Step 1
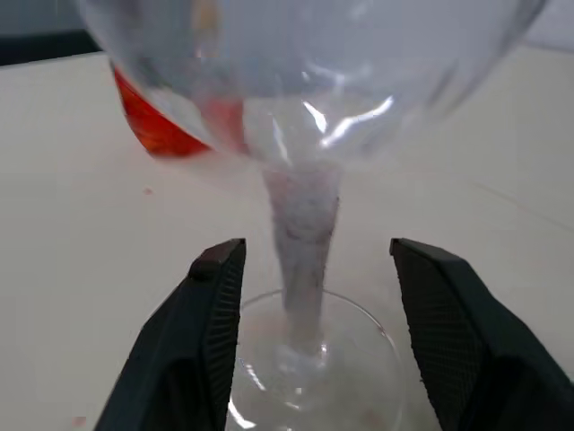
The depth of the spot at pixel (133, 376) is 6 cm.
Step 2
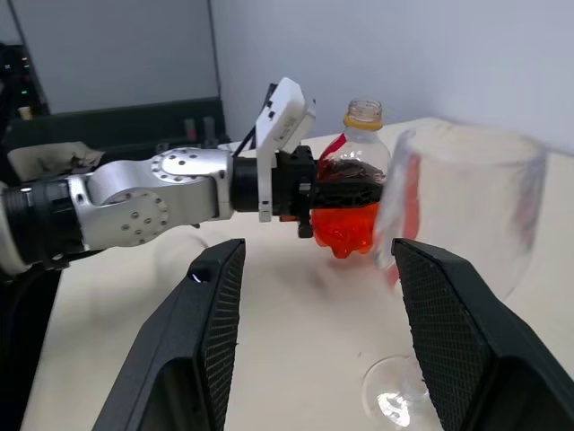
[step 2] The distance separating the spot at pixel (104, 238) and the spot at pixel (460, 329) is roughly 26 cm.
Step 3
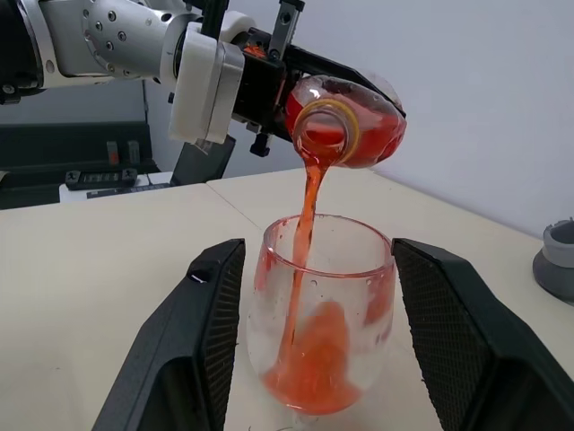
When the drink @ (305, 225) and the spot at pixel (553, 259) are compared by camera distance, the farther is the spot at pixel (553, 259).
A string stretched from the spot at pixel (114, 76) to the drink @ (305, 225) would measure 18 cm.
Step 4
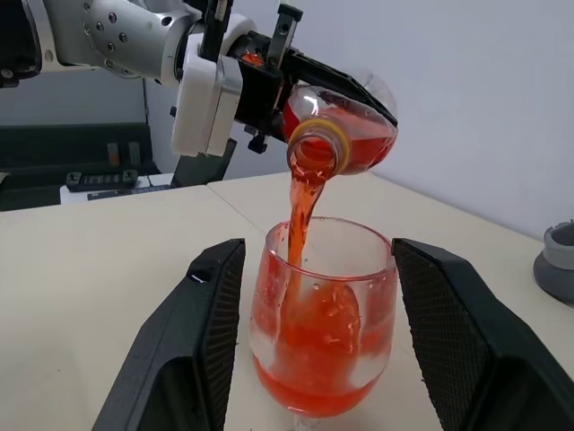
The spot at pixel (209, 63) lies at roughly 17 cm from the camera.
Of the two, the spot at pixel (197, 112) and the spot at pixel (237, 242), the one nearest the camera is the spot at pixel (237, 242).
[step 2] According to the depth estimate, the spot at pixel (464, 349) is 6 cm from the camera.
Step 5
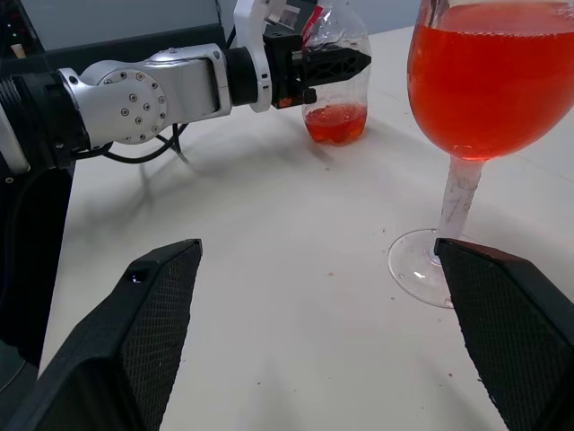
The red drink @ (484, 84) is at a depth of 14 cm.
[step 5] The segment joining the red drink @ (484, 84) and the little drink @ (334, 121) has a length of 23 cm.
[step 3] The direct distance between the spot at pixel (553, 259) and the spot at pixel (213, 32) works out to 48 cm.
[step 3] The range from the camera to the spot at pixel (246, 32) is 22 cm.
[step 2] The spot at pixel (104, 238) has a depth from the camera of 27 cm.
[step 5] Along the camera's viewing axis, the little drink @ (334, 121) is 37 cm out.
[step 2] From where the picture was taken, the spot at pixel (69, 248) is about 26 cm away.
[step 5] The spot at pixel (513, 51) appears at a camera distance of 13 cm.
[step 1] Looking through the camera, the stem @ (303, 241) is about 9 cm away.
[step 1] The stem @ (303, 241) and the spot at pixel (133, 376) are 5 cm apart.
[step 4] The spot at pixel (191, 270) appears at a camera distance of 8 cm.
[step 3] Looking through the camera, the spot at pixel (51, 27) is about 22 cm away.
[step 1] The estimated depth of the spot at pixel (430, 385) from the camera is 7 cm.
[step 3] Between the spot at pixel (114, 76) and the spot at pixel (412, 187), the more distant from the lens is the spot at pixel (412, 187).
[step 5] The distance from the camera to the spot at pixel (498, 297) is 8 cm.
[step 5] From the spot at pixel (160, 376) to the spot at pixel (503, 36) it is 16 cm.
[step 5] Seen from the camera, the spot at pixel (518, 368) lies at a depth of 7 cm.
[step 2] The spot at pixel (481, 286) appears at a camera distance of 7 cm.
